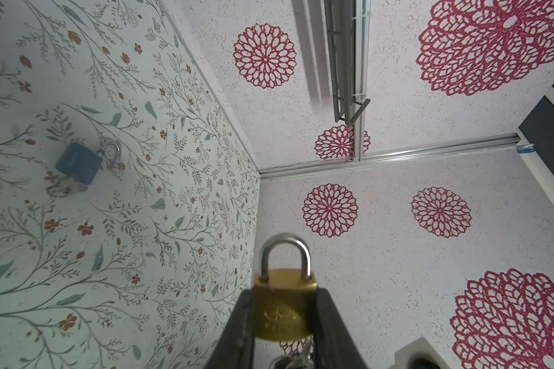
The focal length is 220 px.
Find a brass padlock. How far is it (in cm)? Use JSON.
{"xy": [284, 289], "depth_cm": 7.6}
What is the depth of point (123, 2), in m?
0.379
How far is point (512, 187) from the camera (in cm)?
69.8
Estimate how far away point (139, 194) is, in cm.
36.2
